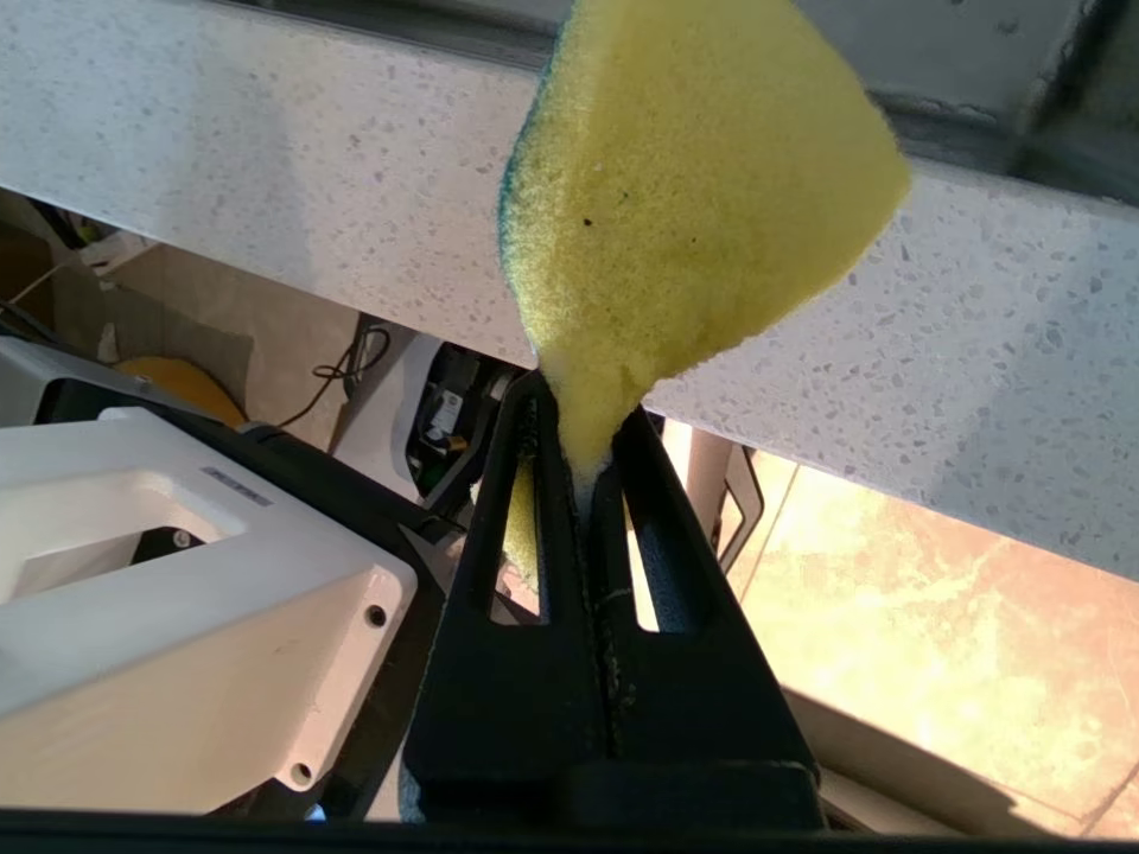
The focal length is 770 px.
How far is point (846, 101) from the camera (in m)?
0.101
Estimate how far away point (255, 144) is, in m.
0.319
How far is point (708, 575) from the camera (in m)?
0.087
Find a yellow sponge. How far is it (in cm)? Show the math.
Position in the image: (702, 191)
Edge pixels: (516, 294), (827, 45)
Size in pixels = sqrt((827 - 516)^2 + (294 - 45)^2) = 398 px
Real size ≈ 5.2 cm
Distance from the camera = focal length * real size / size in pixels = 770 * 5.2 / 398 = 10.1 cm
